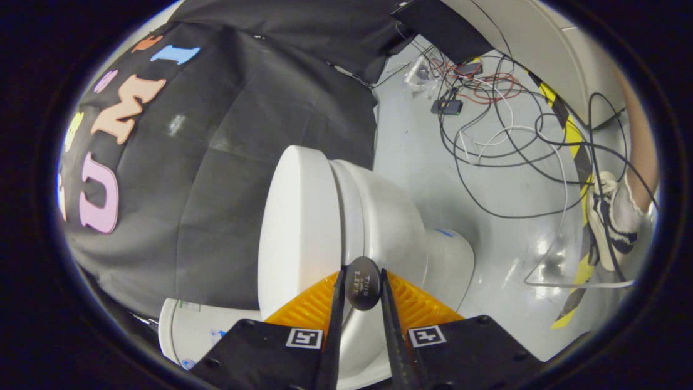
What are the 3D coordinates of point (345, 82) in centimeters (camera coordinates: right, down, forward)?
(-1.8, -64.2, 88.0)

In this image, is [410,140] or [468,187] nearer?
[468,187]

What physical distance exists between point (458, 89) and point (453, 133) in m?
0.18

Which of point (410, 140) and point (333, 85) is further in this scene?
point (333, 85)

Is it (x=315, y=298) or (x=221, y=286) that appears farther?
(x=221, y=286)

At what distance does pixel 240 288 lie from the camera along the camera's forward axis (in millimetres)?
550

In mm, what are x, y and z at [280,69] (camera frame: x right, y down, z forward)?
(-309, -635, 713)

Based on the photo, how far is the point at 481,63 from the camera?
37.3cm

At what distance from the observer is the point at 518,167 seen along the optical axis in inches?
11.70

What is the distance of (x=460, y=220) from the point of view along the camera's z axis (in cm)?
41.0

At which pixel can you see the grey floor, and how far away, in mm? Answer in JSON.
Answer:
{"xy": [422, 163], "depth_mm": 568}

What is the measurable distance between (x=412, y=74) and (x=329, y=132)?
1.428 ft

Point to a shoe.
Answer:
(610, 219)

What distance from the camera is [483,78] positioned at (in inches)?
14.78

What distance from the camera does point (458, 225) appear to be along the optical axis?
1.341ft

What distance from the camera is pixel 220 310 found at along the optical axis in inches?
14.15

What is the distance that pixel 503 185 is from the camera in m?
0.33

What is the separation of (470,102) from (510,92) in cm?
12.8

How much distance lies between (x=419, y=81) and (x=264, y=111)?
0.61m
